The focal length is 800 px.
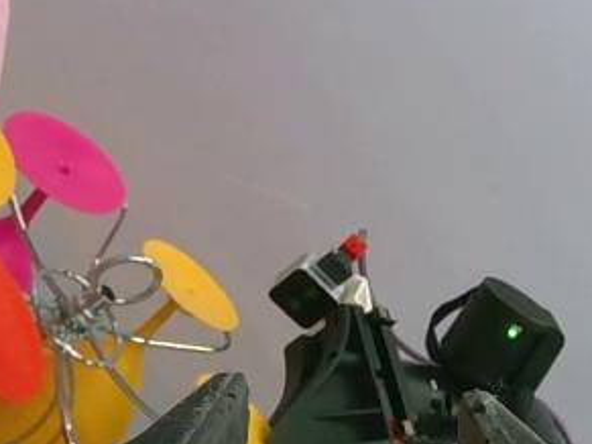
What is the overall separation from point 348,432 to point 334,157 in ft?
1.525

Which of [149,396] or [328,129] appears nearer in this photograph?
[328,129]

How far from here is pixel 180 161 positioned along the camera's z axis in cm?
91.6

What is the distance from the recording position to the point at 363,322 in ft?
1.689

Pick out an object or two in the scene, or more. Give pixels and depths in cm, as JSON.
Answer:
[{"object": "rack", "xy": [88, 298], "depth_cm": 39.0}]

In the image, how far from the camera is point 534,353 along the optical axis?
519mm

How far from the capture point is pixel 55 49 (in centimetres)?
91.6

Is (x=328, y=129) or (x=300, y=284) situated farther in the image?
(x=328, y=129)

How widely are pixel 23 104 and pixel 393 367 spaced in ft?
2.012

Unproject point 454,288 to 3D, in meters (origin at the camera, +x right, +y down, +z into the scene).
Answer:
(0.180, 0.076, 0.889)

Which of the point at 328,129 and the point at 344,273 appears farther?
the point at 328,129

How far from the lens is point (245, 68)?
88.4 cm

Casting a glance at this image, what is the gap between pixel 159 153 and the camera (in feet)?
3.013

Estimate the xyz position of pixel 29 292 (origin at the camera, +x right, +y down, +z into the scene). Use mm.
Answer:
(-133, 36, 408)

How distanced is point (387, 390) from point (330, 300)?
0.278 feet

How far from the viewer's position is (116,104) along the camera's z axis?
0.916 m

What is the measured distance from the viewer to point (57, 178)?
17.53 inches

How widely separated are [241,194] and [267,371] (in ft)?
0.699
